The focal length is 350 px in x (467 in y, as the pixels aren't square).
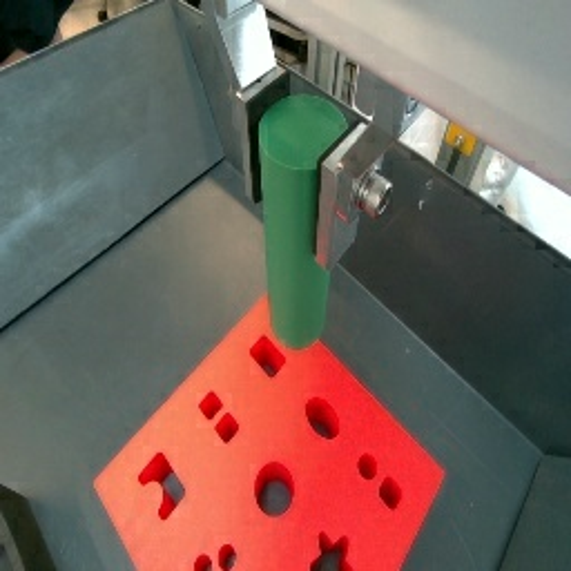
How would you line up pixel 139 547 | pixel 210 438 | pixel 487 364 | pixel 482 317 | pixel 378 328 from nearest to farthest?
pixel 139 547 → pixel 210 438 → pixel 482 317 → pixel 487 364 → pixel 378 328

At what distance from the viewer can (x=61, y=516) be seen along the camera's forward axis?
34.4 centimetres

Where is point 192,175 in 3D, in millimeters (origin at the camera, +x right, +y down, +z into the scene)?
(-140, -135, 565)

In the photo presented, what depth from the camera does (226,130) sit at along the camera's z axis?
55.5 centimetres

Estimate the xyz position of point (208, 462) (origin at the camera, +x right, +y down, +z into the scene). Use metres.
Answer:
(-0.065, 0.123, 0.321)

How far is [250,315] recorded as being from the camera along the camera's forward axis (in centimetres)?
39.4

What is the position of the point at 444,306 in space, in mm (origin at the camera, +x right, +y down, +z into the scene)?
(185, 18, 386)

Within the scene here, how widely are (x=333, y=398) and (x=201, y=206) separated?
315 millimetres

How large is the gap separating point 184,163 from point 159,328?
0.219 m

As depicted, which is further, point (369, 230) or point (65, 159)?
point (65, 159)

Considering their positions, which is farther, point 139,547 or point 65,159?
point 65,159

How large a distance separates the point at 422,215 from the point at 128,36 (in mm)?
435

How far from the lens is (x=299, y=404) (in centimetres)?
34.7

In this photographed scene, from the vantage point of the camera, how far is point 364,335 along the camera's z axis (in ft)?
1.448

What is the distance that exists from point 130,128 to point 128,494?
380 millimetres

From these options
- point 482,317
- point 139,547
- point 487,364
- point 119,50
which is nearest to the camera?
point 139,547

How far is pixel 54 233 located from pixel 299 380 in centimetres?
36.1

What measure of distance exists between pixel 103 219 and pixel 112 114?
0.112 metres

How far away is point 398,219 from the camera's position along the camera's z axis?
376mm

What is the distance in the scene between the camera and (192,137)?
559 millimetres

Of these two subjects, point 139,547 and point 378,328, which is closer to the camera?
point 139,547

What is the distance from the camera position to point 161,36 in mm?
510

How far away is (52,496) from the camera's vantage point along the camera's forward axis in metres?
0.352
